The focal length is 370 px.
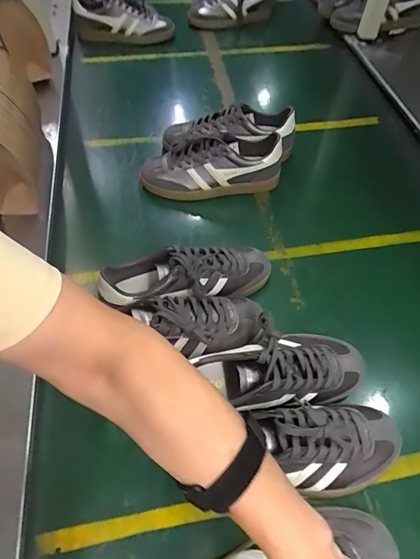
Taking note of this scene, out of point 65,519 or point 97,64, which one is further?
point 97,64

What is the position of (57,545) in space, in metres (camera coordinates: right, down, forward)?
(-0.167, 0.291, 0.404)

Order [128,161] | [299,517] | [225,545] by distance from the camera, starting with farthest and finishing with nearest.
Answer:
1. [128,161]
2. [225,545]
3. [299,517]

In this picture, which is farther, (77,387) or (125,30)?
(125,30)

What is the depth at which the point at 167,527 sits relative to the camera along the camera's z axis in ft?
1.369

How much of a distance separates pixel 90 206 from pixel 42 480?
49.7 cm

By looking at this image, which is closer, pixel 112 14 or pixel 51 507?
pixel 51 507

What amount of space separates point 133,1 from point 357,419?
1215 mm

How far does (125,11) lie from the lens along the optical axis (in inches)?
40.50

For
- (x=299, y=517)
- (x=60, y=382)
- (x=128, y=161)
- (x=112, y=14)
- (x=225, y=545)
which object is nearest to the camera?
(x=60, y=382)

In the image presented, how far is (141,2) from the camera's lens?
1.055 m

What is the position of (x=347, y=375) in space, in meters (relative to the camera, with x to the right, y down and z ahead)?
(0.180, 0.126, 0.484)

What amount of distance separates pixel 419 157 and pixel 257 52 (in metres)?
0.549

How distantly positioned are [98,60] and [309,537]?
119.7 cm

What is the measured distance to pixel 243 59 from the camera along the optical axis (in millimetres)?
1076

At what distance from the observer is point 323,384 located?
454 millimetres

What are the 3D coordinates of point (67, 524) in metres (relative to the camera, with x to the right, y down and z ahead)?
(-0.160, 0.276, 0.416)

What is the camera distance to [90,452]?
0.455 meters

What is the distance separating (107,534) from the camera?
0.412m

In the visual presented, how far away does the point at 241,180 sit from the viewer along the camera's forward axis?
2.286 feet

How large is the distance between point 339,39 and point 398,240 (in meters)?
0.732

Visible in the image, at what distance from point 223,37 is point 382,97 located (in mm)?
519

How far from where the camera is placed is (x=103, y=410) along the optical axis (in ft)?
0.872
